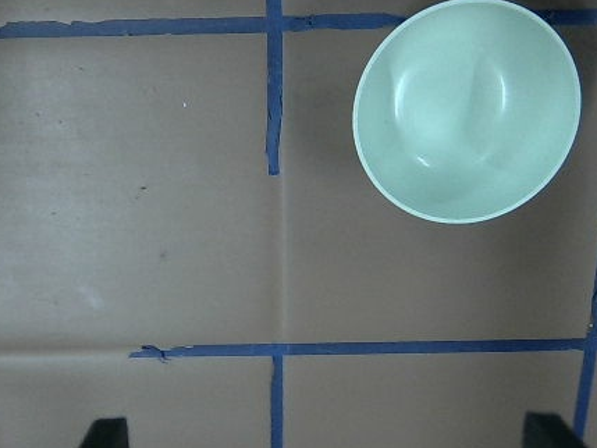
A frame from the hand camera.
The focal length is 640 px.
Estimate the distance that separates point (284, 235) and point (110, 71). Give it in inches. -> My estimate is 6.5 inches.
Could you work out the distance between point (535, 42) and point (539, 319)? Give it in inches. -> That's roughly 8.4 inches.
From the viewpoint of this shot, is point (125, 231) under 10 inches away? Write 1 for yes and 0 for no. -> 0
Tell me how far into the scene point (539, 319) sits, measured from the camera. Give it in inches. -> The camera is 19.4 inches from point (539, 319).
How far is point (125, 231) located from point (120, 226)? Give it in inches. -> Around 0.2 inches, point to point.
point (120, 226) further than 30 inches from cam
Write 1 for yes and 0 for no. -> 0
